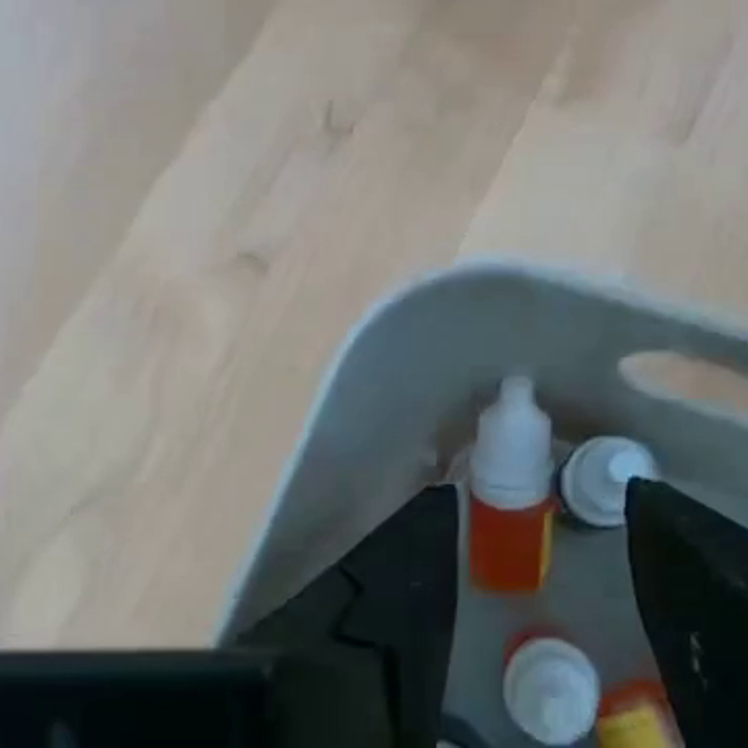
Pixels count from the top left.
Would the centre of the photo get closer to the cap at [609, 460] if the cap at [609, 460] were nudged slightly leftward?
yes
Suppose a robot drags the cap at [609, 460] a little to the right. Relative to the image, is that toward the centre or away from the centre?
away from the centre
